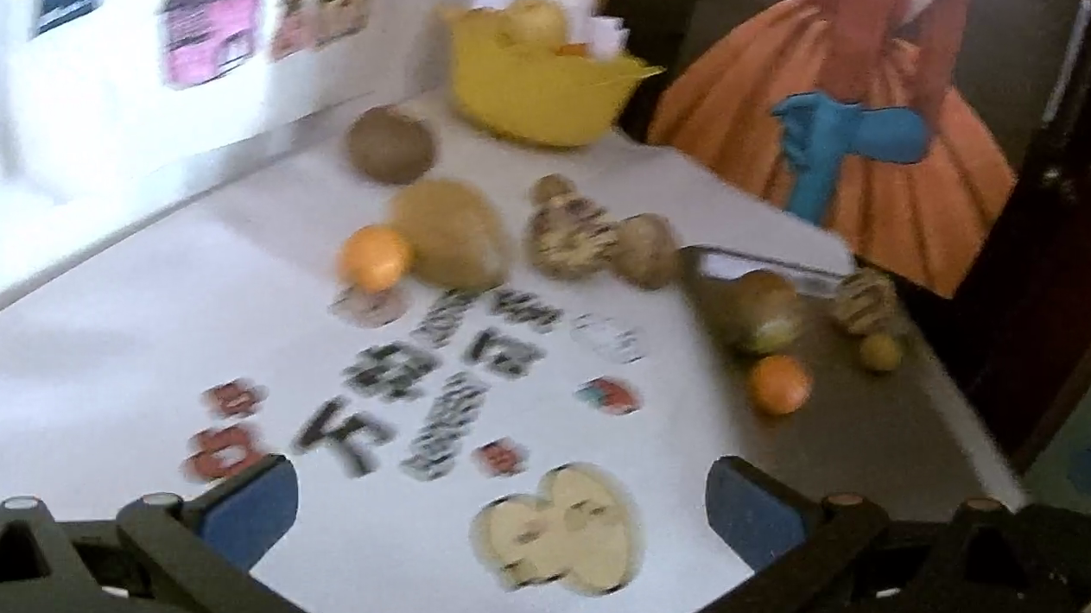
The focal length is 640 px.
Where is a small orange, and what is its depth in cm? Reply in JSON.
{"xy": [373, 258], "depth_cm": 31.2}
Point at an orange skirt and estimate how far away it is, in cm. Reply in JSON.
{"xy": [916, 219], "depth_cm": 86.3}
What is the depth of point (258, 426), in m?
0.23
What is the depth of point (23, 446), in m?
0.18
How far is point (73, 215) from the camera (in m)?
0.26
